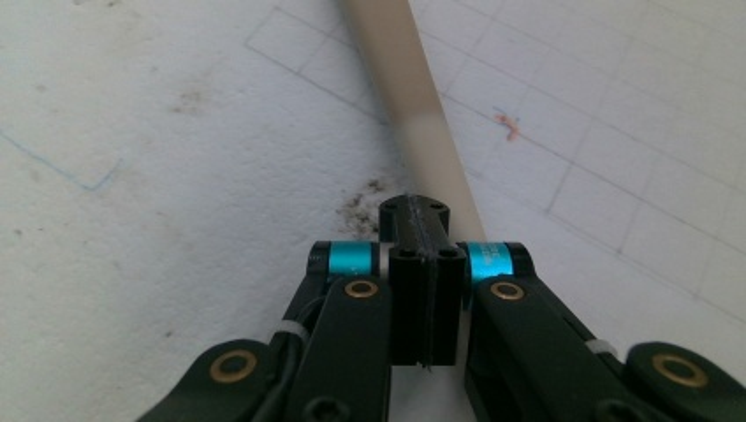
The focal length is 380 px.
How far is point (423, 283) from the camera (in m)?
0.075
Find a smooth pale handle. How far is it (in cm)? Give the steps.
Location: (379, 18)
Edges: (394, 126), (442, 110)
Size in pixels = √((442 - 394)² + (126 - 110)²) = 51 px
Real size ≈ 1.5 cm
Distance = focal length · real size / size in pixels = 380 · 1.5 / 51 = 11.2 cm
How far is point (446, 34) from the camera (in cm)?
14.0
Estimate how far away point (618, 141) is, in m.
0.127
